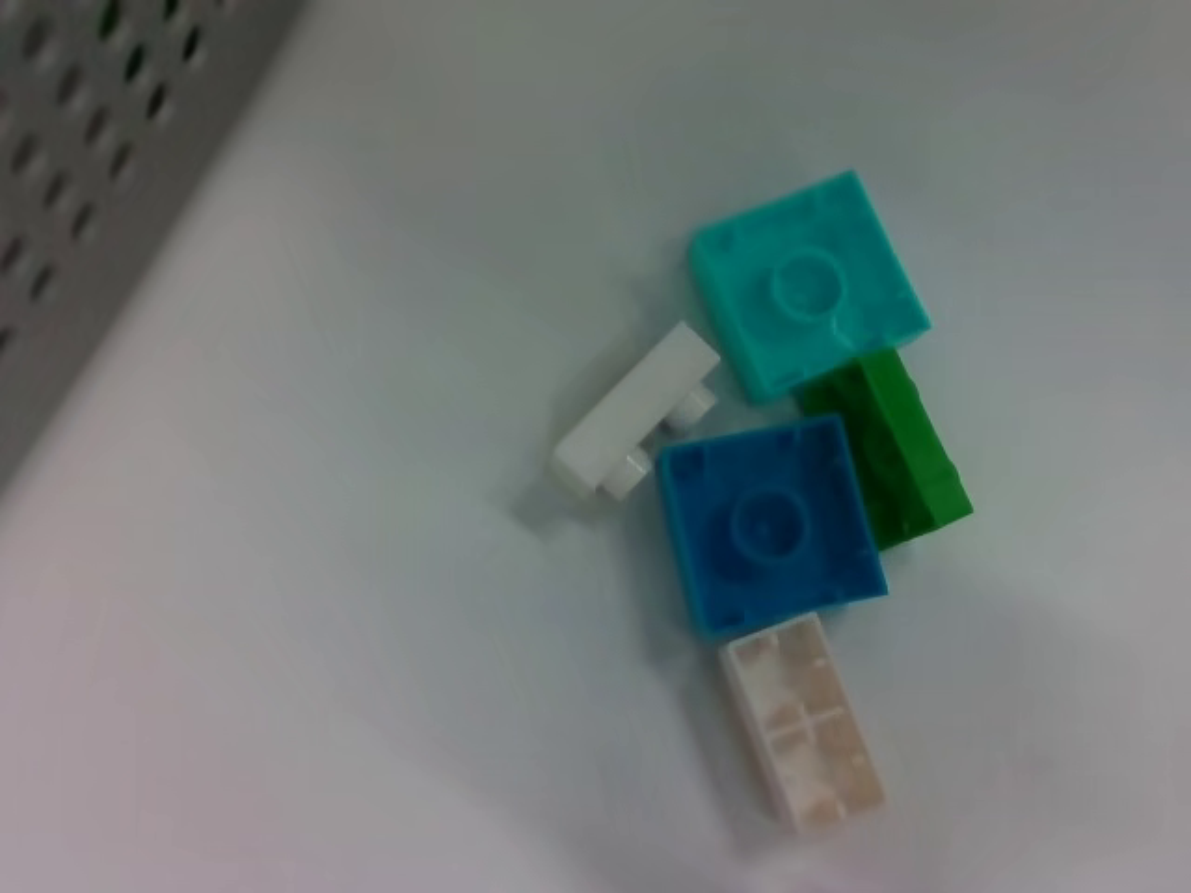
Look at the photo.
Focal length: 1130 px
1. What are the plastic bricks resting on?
A plain pale surface
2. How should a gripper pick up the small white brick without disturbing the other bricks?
Grip it gently and lift straight up
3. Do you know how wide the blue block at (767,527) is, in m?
0.032
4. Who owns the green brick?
I can't tell from the photo who owns it.
